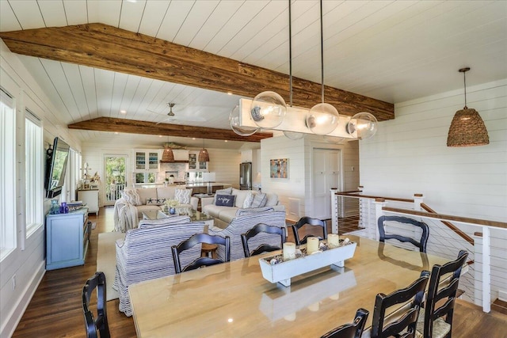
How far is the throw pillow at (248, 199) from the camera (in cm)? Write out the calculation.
Edges: (251, 192), (245, 208)
Physical size ~ 38.6 cm
Size in the image = sqrt((251 - 245)**2 + (208 - 192)**2) = 17 px
Focal length ~ 250 px
Depth = focal length * physical size / size in the image = 250 * 38.6 / 17 = 567.6 cm
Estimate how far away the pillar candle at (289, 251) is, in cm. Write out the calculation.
Edges: (289, 242), (289, 259)
Physical size ~ 11.9 cm
Size in the image = 259 - 242 = 17 px
Depth = focal length * physical size / size in the image = 250 * 11.9 / 17 = 175.0 cm
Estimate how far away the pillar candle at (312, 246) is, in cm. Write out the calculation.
Edges: (311, 236), (311, 254)
Physical size ~ 12.7 cm
Size in the image = 254 - 236 = 18 px
Depth = focal length * physical size / size in the image = 250 * 12.7 / 18 = 176.4 cm
